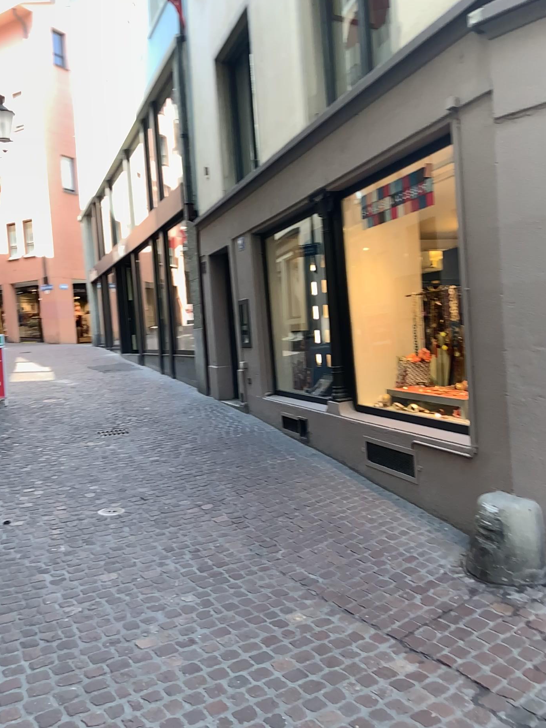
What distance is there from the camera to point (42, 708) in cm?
257

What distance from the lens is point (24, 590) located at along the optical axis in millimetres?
3619

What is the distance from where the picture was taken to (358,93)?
15.8ft

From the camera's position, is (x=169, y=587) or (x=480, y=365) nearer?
(x=169, y=587)

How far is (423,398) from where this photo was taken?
15.9ft

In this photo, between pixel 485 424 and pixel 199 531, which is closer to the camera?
pixel 485 424

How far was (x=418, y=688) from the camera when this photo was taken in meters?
2.68

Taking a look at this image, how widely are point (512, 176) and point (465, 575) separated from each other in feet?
7.55

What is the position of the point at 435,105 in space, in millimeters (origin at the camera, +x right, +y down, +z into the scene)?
(1060, -1680, 4098)

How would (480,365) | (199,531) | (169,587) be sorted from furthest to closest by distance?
(199,531), (480,365), (169,587)

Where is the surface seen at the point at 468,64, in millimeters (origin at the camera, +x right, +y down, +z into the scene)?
(1172, -1797, 3777)

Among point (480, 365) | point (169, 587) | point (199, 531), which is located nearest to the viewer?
point (169, 587)

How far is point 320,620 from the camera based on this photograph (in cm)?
326

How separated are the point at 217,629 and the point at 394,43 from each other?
4050mm

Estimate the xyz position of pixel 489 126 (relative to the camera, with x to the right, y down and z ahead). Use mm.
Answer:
(1246, -1369, 3629)

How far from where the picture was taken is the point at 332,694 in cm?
265

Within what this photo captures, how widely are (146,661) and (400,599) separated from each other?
4.58 feet

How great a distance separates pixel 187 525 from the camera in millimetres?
4640

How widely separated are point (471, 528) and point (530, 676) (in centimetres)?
126

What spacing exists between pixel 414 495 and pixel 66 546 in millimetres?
2569

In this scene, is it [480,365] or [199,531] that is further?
[199,531]

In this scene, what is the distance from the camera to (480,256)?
12.6 ft

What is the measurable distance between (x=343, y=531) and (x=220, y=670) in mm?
1762
